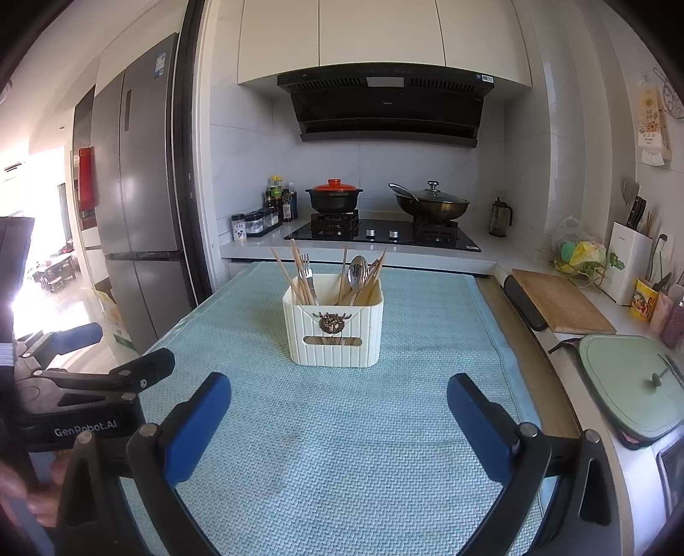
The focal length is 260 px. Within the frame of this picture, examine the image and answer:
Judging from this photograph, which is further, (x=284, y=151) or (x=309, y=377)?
(x=284, y=151)

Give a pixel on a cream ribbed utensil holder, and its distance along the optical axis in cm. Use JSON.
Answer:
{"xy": [334, 332], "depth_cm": 40.9}

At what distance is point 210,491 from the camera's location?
0.742 feet

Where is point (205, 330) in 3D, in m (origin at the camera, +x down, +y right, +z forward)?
(0.079, -0.301, 0.542)

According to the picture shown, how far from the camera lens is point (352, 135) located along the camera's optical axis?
1.09 metres

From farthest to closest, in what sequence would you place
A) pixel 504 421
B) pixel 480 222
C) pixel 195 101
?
pixel 480 222 → pixel 195 101 → pixel 504 421

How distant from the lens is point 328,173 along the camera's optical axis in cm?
127.8

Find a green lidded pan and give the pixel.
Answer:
(633, 385)

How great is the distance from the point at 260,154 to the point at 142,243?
0.73 metres

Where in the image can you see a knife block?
[629,265]

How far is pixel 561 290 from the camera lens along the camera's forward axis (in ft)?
1.67

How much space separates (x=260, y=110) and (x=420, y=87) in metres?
0.77

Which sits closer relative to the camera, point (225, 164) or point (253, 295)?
point (253, 295)

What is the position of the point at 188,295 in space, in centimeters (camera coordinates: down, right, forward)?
(-0.1, -65.9, 102.6)

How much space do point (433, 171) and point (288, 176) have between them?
770mm

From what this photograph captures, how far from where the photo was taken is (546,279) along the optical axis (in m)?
0.57

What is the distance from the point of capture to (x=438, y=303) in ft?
2.09

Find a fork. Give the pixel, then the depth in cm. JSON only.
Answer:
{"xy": [307, 270], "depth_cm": 49.5}

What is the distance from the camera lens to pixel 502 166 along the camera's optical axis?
1.04 m

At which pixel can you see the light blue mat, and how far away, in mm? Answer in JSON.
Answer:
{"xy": [334, 449], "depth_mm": 300}

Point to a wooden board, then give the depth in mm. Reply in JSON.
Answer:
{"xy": [560, 306], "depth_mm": 441}

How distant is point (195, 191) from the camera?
0.79 m

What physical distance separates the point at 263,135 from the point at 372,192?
64.9 centimetres
